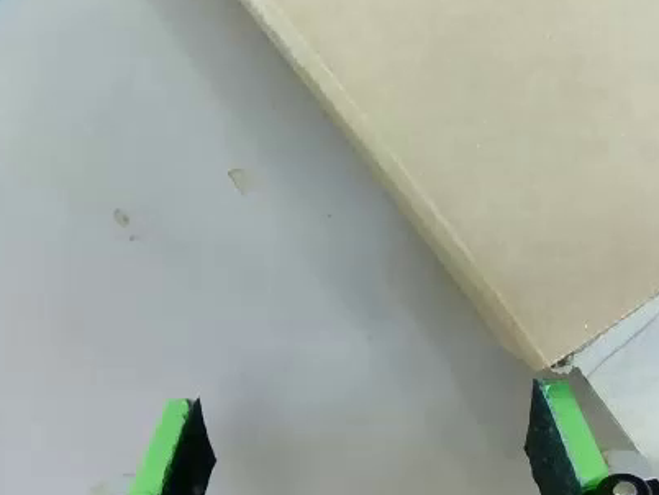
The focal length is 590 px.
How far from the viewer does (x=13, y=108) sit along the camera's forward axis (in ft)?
0.922

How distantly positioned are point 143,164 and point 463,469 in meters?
0.193

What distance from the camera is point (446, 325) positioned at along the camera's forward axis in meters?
0.234

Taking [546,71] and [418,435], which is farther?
[418,435]

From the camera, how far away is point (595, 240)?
12.3 cm

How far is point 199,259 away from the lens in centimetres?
25.4

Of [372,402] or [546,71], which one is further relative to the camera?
[372,402]

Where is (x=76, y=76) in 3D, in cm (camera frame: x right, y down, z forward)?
(-12.9, -8.6, 27.5)

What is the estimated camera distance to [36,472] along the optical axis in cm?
26.0

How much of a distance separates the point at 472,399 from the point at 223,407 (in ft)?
0.341

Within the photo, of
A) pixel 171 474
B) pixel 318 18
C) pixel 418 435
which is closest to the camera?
pixel 171 474

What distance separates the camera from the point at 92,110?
0.890 ft

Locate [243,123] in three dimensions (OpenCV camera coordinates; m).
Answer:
(-0.038, -0.054, 0.256)

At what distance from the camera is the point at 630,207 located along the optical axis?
121 mm

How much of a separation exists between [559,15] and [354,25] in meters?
0.050

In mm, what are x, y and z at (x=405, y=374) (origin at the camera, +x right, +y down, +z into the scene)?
(31, 51, 234)

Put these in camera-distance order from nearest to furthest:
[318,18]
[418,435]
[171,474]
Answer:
[171,474]
[318,18]
[418,435]

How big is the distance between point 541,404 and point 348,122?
82mm

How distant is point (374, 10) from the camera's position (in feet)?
0.454

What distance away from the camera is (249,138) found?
255 millimetres

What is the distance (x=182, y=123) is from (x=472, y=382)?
169 millimetres
